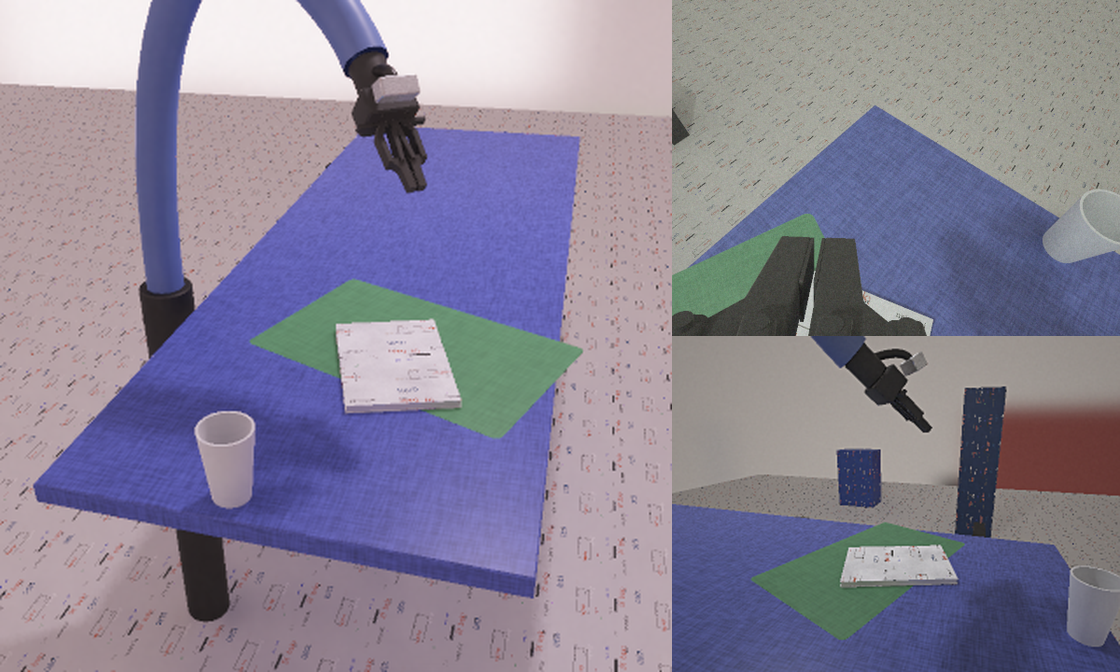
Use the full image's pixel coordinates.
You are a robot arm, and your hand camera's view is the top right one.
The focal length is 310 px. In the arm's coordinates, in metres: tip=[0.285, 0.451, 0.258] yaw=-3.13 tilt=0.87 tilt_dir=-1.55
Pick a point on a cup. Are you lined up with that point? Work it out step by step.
Cup: at (1104, 217)
Spot straight below the gripper: (837, 335)
Error right in the picture: about 0.313 m
Error up in the picture: about 0.127 m
Picture right, in the arm's axes = (cos(yaw), sin(yaw)) = (cos(-3.13), sin(-3.13)) = (-1.000, -0.012)
Picture up, in the arm's axes = (-sin(yaw), cos(yaw)) = (0.012, -1.000)
Move = error right * picture right + error up * picture up = 0.313 * (-1.000, -0.012) + 0.127 * (0.012, -1.000) = (-0.311, -0.131) m
Goal = tip + move = (0.285, 0.451) + (-0.311, -0.131) = (-0.026, 0.320) m
Length of the move = sqrt((-0.311)^2 + (-0.131)^2) = 0.337 m
Lined up (within 0.02 m)? 0.337 >= 0.02, so no
